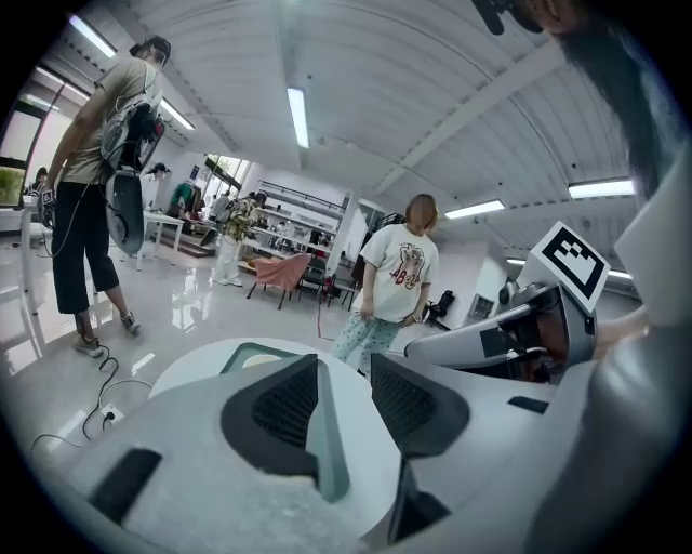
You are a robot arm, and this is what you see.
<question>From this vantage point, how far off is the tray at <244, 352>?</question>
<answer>0.36 m.</answer>
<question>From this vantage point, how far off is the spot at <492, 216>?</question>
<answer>2.50 m.</answer>
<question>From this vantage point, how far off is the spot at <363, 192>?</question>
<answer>3.80 m.</answer>
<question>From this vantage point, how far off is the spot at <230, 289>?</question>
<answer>2.12 m.</answer>
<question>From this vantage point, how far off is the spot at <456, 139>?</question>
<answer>1.44 m.</answer>
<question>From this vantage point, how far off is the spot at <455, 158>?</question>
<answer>1.77 m.</answer>
